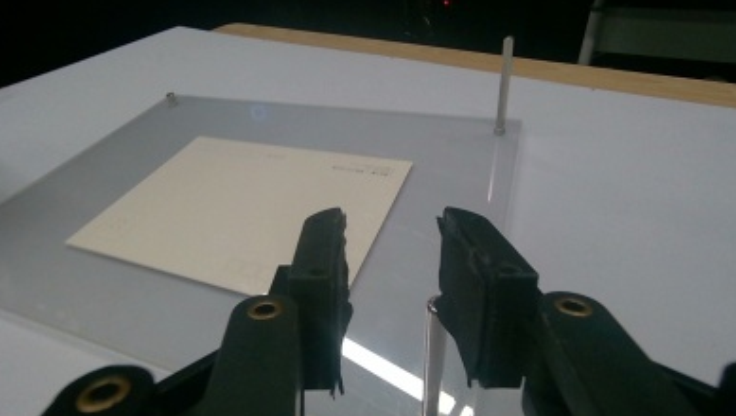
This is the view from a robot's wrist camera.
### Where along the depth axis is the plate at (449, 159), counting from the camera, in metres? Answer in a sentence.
From the viewpoint of this photo, the plate at (449, 159) is 0.287 metres away.

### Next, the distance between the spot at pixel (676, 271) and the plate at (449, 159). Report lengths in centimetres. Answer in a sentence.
The straight-line distance between the spot at pixel (676, 271) and the plate at (449, 159) is 14.2 centimetres.

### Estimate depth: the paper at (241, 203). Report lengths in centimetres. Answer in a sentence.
The range from the camera to the paper at (241, 203) is 26.6 centimetres.

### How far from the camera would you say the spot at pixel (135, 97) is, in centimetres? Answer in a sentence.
Relative to the camera, the spot at pixel (135, 97) sits at a depth of 42.2 centimetres.

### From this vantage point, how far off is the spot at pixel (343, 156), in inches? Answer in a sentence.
Measured from the camera, the spot at pixel (343, 156) is 11.9 inches away.

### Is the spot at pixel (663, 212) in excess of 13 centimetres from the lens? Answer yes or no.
Yes.

